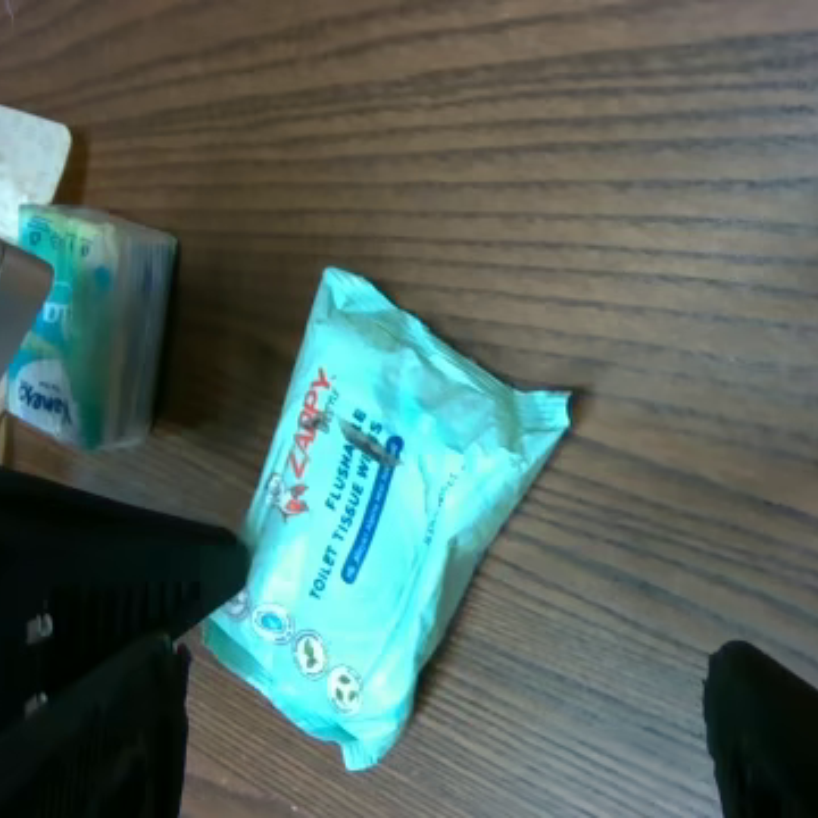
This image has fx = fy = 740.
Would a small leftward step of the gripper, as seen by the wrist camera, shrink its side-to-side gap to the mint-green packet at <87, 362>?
yes
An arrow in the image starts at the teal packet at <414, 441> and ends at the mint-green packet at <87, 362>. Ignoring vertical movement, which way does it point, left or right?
left
